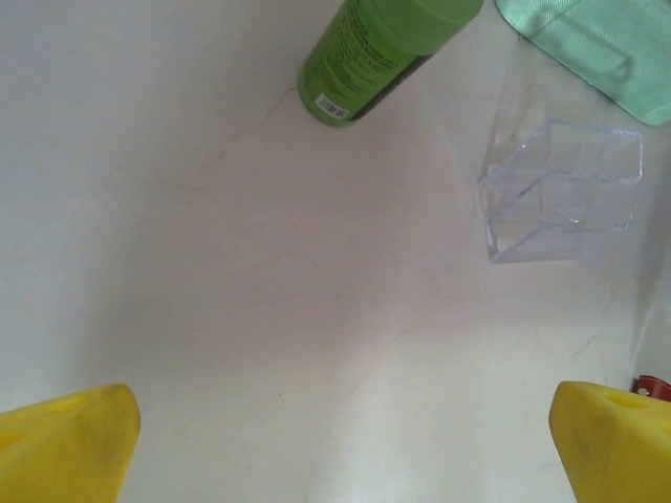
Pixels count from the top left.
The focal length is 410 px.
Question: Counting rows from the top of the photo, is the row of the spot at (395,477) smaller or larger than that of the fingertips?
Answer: larger

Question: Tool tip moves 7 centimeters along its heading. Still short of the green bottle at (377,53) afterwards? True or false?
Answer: true

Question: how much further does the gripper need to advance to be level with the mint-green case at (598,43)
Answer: 31.1 centimeters

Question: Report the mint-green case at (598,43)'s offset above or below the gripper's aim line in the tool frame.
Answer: 8.1 centimeters up

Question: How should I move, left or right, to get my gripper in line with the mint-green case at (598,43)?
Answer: right

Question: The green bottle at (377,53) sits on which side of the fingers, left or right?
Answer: right

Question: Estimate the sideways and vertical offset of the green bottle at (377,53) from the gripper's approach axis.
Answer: 1.7 centimeters right; 7.2 centimeters up

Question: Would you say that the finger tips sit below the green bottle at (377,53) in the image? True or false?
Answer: true

